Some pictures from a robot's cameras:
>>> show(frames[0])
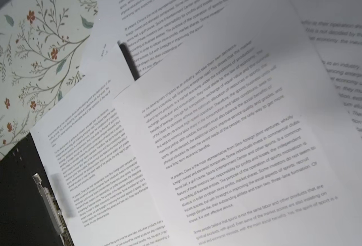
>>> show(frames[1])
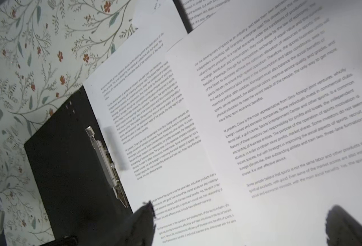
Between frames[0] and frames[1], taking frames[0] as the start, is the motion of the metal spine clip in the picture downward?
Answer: no
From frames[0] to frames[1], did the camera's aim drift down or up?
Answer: down
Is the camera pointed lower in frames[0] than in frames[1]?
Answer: no
